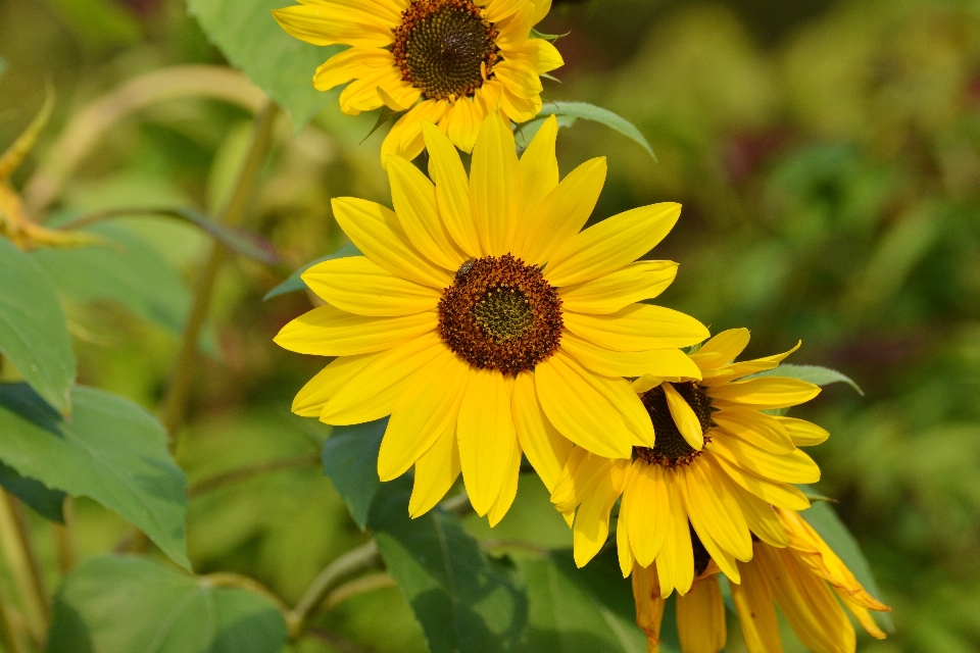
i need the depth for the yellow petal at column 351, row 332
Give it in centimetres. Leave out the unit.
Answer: 35.8
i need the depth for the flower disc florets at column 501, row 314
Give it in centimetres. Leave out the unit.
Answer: 37.5
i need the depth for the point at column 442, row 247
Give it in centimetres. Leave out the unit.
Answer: 36.8
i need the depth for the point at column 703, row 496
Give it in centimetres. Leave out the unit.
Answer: 36.6
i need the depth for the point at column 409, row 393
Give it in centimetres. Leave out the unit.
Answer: 35.9
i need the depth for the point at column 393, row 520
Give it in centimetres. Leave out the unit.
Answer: 40.1
